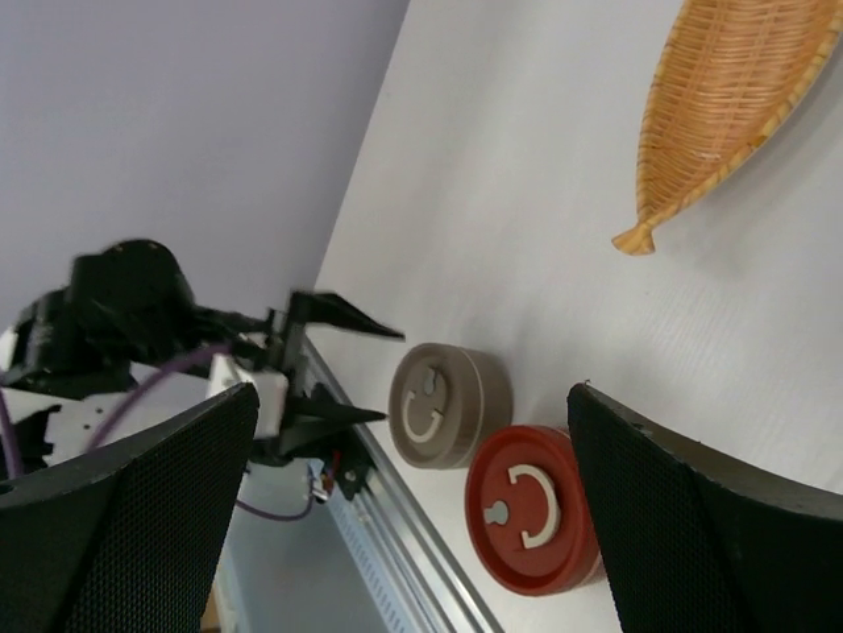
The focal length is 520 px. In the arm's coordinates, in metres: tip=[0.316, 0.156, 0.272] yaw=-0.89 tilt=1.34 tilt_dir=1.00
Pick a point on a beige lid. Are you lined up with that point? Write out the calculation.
Beige lid: pixel (452, 392)
Where the gripper would land if it went straight down: (760, 437)
Offset right in the image ≈ -0.217 m
Offset up in the image ≈ 0.052 m
Image right, in the arm's axes = (cos(yaw), sin(yaw)) = (cos(-0.89), sin(-0.89)) = (0.629, -0.777)
Image up, in the arm's axes = (-sin(yaw), cos(yaw)) = (0.777, 0.629)
Move = offset right × image right + offset up × image up = -0.217 × (0.629, -0.777) + 0.052 × (0.777, 0.629) = (-0.096, 0.201) m
New position = tip + move = (0.316, 0.156) + (-0.096, 0.201) = (0.220, 0.357) m
Distance to move = √((-0.096)² + 0.201²) = 0.223 m
Lined up (within 0.02 m)? 0.223 ≥ 0.02, so no
